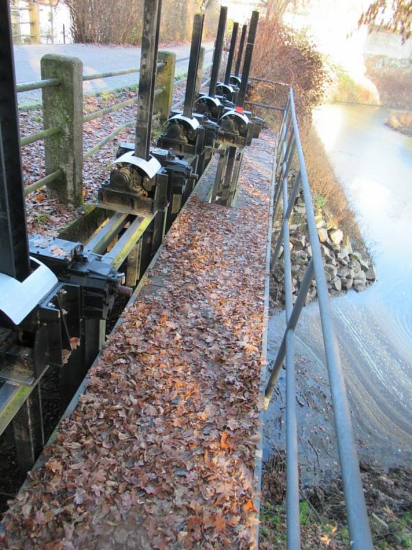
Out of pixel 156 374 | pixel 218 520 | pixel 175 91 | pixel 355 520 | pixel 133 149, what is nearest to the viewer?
pixel 355 520

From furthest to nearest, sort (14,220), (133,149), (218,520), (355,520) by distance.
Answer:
(133,149), (218,520), (14,220), (355,520)

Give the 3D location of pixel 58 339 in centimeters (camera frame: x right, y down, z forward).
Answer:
(-74, 32, 214)

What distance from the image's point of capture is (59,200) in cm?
449

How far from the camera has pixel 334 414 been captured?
1259mm

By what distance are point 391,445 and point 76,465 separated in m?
5.36

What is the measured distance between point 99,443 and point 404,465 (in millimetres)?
5022

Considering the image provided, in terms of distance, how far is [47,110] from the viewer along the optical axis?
13.3 feet

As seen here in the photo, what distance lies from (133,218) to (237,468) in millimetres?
2709

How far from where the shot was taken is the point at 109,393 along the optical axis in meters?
2.89

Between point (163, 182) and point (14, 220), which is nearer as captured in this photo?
point (14, 220)

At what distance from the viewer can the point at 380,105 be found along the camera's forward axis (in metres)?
34.8

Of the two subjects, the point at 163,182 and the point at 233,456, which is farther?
the point at 163,182

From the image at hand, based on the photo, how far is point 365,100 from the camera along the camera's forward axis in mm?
34281

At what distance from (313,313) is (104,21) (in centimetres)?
1331

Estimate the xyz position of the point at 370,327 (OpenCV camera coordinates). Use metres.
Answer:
(3.74, 1.19, 9.69)

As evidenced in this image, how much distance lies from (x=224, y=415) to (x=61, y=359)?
1.21 meters

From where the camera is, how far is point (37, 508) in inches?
87.2

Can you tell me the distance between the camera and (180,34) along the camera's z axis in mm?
24266

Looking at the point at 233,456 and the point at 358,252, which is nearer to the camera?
the point at 233,456

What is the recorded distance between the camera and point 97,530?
2.16 metres

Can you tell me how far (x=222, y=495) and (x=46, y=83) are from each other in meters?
3.57

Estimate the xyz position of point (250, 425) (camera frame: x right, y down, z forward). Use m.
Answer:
(0.30, 0.99, 2.80)
